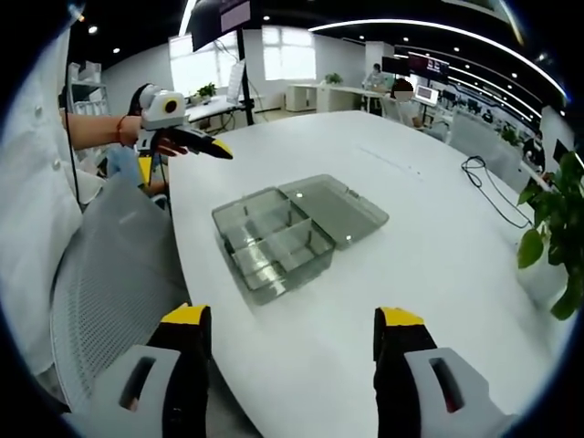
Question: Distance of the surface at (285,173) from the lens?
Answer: 0.450 metres

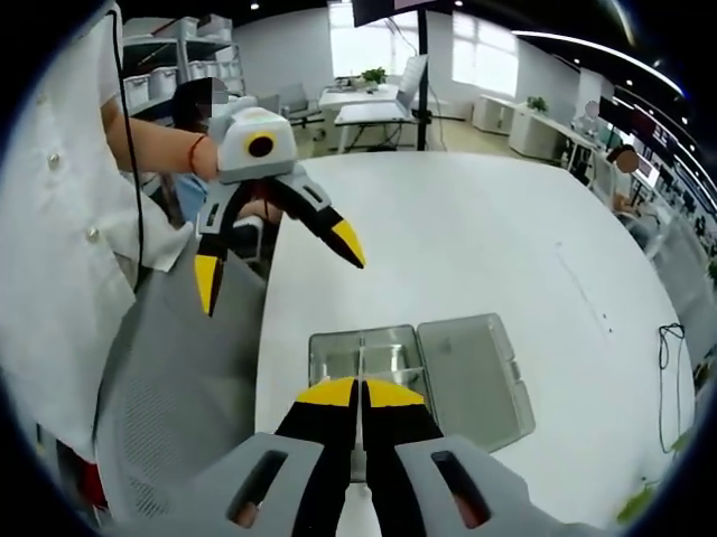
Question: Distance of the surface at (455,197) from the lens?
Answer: 0.502 metres

